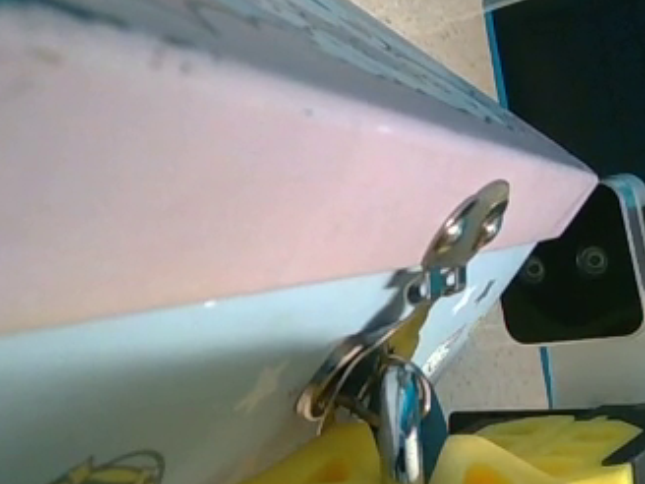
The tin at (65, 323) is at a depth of 5.0 centimetres.
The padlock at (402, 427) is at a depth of 8.1 centimetres.
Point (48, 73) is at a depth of 3.8 centimetres.
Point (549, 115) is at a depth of 73.1 centimetres.
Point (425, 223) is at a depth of 8.0 centimetres.
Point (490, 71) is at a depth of 68.5 centimetres.
